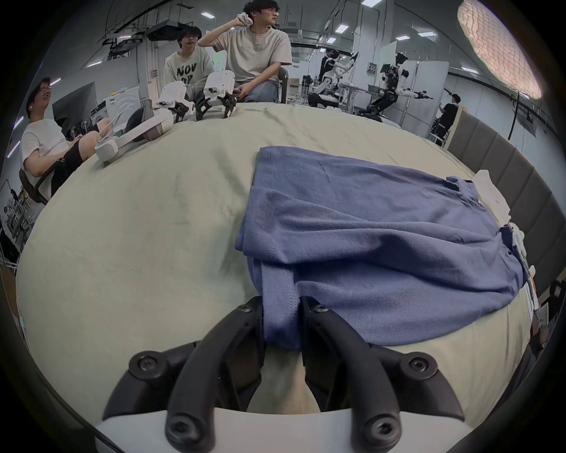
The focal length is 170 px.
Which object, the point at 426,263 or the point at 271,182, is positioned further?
the point at 271,182

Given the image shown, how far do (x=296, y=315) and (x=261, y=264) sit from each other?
3.9 cm

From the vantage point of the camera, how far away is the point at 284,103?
0.992 metres

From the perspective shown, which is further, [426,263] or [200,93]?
[200,93]

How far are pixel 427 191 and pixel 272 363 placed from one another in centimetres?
32.9

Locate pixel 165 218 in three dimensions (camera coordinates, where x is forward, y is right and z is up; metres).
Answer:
(0.147, -0.124, 0.009)

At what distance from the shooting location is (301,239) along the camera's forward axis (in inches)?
4.39

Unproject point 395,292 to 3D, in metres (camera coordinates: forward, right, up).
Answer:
(0.102, 0.084, -0.049)

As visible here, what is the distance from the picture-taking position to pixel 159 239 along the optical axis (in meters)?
0.130

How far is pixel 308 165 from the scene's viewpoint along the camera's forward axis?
0.720 feet

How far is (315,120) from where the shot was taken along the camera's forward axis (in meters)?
0.452

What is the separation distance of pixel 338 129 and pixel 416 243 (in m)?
0.425

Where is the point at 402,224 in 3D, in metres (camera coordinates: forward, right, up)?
(0.130, 0.110, 0.002)

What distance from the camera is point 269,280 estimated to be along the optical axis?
10.1cm

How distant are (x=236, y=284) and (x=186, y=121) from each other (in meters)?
0.609

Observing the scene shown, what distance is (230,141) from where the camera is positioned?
11.15 inches

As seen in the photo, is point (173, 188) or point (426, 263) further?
point (173, 188)

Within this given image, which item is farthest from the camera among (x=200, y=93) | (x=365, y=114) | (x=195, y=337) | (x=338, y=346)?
(x=365, y=114)

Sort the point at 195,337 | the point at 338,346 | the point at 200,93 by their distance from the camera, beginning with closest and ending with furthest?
the point at 338,346, the point at 195,337, the point at 200,93

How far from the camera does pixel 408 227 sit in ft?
0.418

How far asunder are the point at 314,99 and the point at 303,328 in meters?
4.128

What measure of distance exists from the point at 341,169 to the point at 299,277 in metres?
0.177

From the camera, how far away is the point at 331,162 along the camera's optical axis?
233 mm
